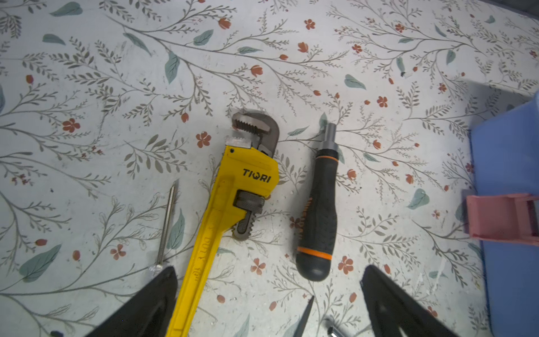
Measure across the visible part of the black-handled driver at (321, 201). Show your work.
Actual size ≈ 15.5 cm
Edges: (312, 280), (330, 123)
Size in the image = √((330 - 312)² + (280 - 123)²) = 158 px
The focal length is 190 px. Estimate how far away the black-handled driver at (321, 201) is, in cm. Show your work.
Distance = focal length · actual size / size in the image = 190 · 15.5 / 158 = 18.6 cm
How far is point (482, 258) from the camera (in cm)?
22.6
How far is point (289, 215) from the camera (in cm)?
20.3
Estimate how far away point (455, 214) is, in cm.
23.4
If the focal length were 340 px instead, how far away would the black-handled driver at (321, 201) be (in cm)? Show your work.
Distance = focal length · actual size / size in the image = 340 · 15.5 / 158 = 33.4 cm
